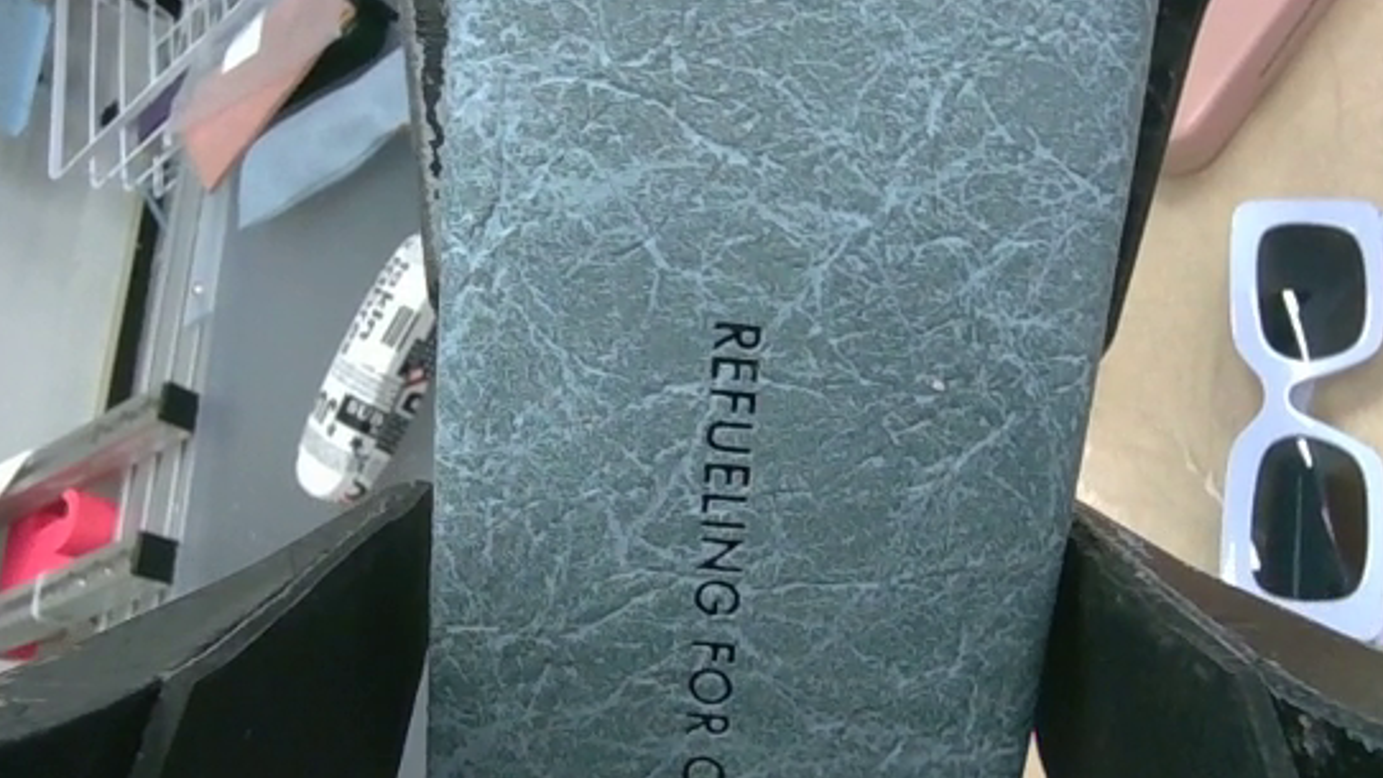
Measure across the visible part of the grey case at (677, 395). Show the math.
True span ≈ 6.2 cm
Edge pixels: (442, 384), (1084, 416)
Span in pixels = √((1084 - 442)² + (416 - 384)²) = 643 px
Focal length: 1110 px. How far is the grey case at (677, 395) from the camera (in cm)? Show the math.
Distance = focal length · true span / span in pixels = 1110 · 6.2 / 643 = 10.7 cm
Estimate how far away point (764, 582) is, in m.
0.112
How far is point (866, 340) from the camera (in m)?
0.105
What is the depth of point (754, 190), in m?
0.104
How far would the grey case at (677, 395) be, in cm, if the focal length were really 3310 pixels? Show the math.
Distance = focal length · true span / span in pixels = 3310 · 6.2 / 643 = 31.9 cm
